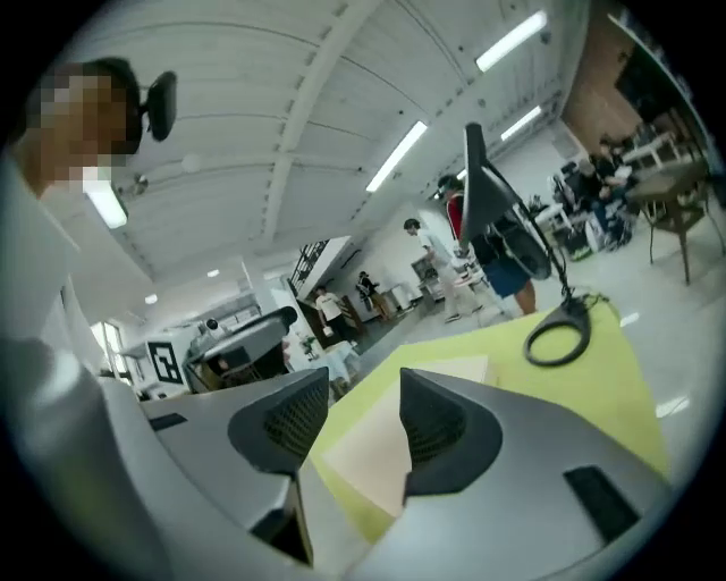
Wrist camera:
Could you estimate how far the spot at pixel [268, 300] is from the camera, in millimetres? The spot at pixel [268, 300] sits about 2367 mm away.
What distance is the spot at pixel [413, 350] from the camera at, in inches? Somewhere near 28.8 in.
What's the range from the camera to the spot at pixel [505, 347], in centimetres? The camera is 34.5 cm from the spot at pixel [505, 347].
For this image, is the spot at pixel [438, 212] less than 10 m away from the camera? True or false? True.
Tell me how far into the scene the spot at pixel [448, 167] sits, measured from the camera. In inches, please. 143.9 in, roughly.
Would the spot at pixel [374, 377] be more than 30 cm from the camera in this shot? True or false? True.
